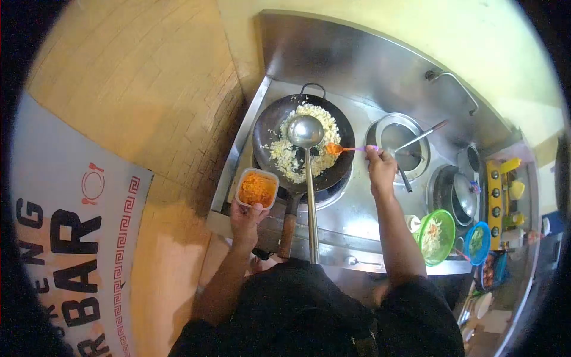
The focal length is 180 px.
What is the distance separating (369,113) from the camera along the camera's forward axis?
2.522 feet

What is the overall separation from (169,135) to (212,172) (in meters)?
0.469

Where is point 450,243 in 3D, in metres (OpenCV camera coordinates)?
(0.685, 0.285, 0.516)

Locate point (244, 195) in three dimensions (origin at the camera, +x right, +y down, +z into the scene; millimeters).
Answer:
(-118, 48, 462)

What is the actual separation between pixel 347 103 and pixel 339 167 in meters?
0.372

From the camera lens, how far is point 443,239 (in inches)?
21.67

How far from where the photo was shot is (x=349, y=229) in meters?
0.655

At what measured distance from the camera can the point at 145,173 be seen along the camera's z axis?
50.6 centimetres

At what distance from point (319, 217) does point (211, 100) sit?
73.3 centimetres

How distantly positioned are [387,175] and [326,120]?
37.0 cm

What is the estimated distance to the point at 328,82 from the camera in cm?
79.7

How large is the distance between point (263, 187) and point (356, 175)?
0.392 metres

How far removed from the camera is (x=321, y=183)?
61.6 cm

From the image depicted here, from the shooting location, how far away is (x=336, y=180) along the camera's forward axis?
60.7cm

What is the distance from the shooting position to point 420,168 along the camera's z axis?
647 mm

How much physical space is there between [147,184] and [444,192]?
1240 millimetres

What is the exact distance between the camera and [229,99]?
93.2 cm

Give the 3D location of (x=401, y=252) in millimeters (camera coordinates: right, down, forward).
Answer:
(246, 169, 324)
